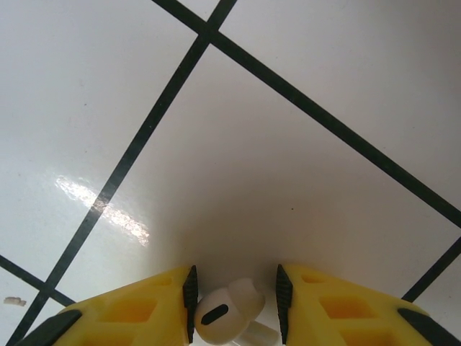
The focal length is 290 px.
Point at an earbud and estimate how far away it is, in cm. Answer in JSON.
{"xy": [226, 311], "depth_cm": 8.4}
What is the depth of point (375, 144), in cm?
8.3
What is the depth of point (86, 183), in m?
0.090
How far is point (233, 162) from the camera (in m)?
0.086
